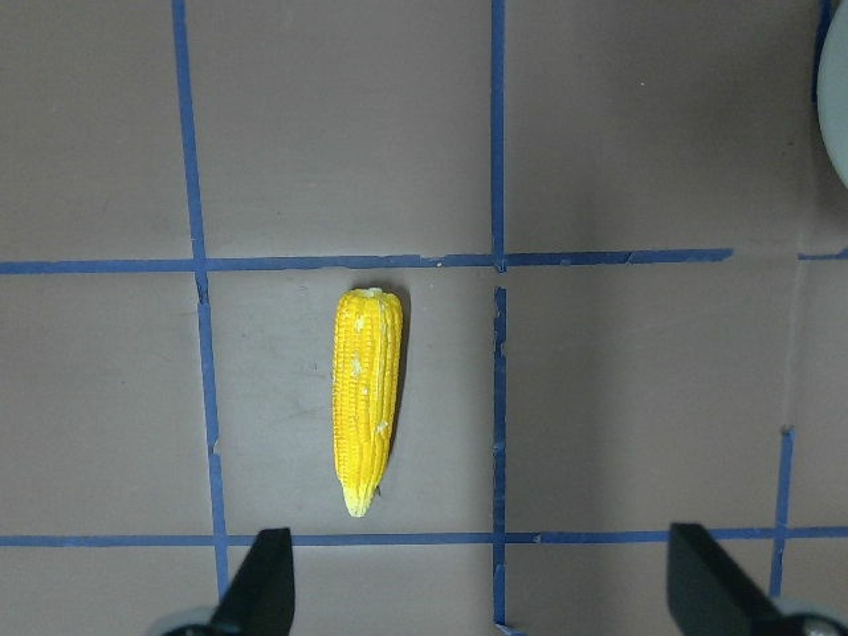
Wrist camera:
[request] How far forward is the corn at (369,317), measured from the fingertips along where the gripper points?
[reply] Close to 30.5 cm.
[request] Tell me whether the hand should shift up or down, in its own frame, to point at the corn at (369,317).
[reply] Move up.
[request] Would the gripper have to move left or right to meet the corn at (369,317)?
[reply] left
